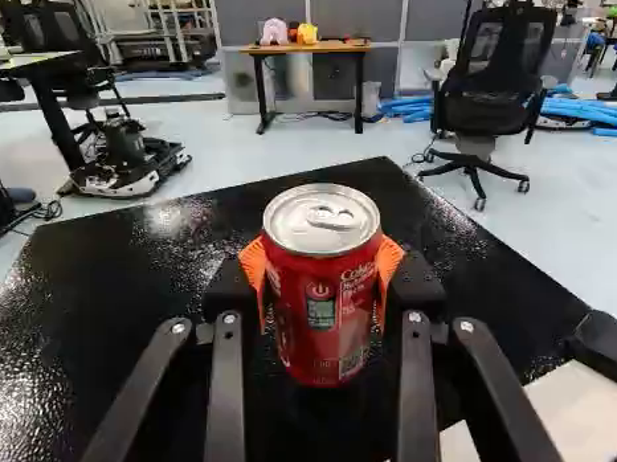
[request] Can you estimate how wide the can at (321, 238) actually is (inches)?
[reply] 2.0 inches
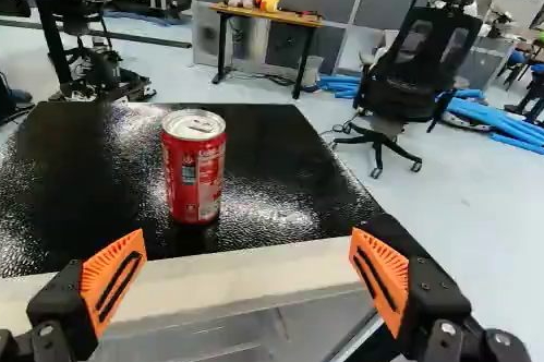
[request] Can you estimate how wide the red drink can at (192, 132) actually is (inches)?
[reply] 2.1 inches
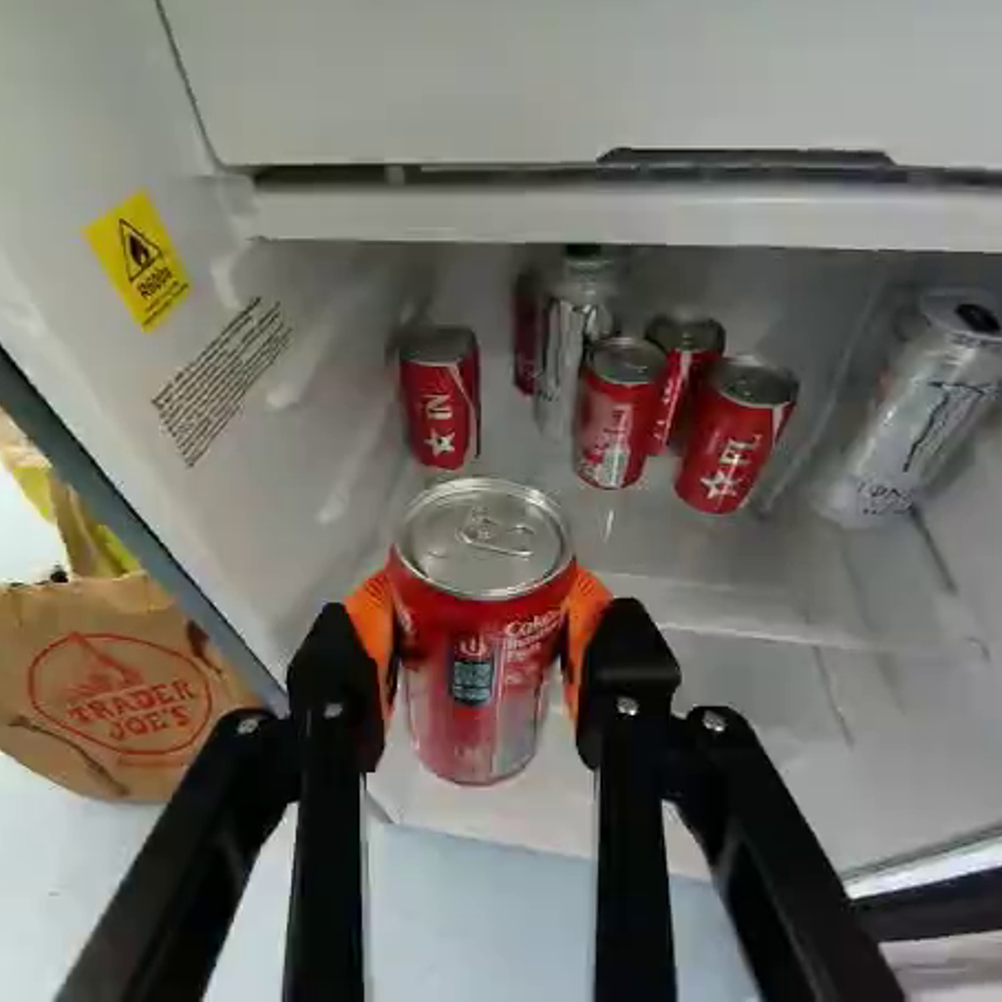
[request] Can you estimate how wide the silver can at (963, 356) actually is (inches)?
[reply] 2.2 inches
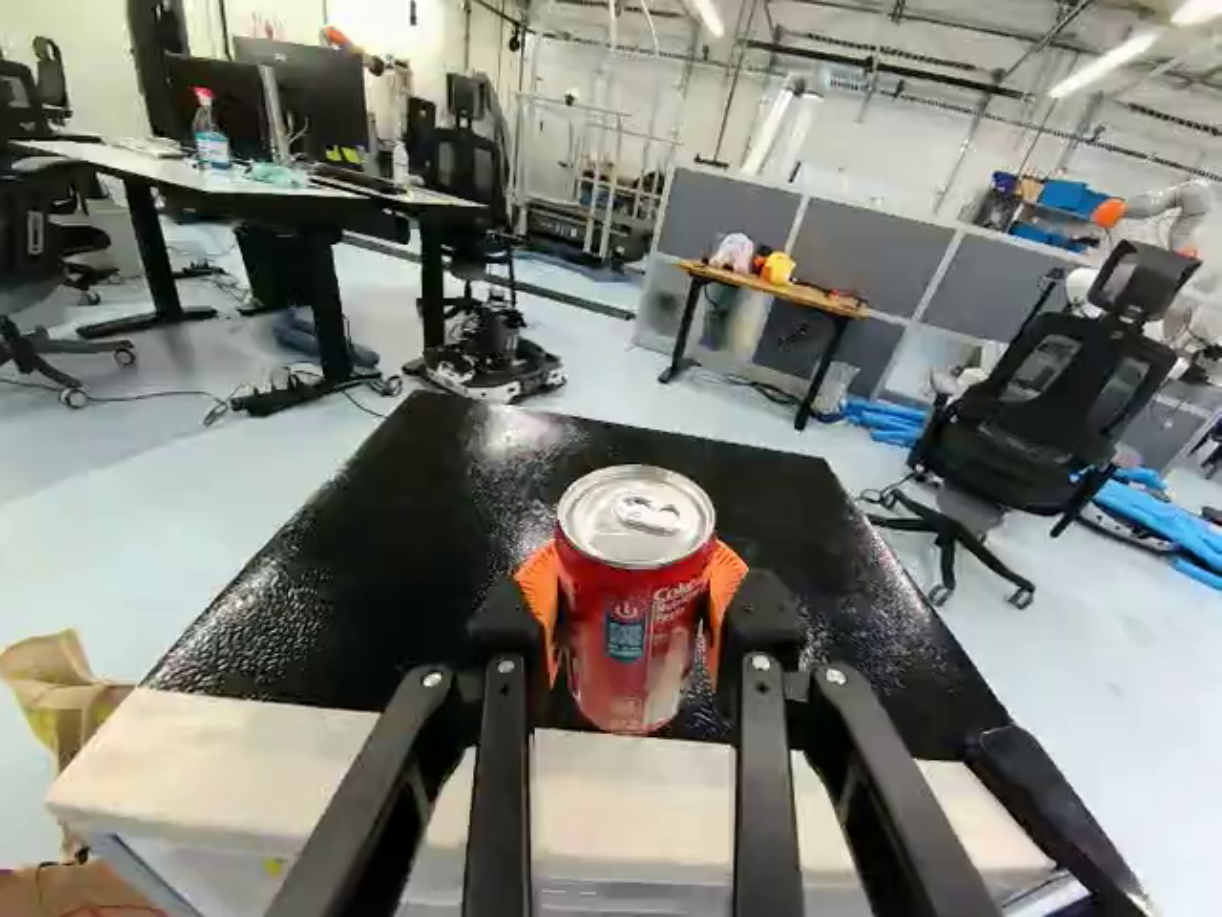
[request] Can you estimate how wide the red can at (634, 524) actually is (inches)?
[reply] 1.9 inches
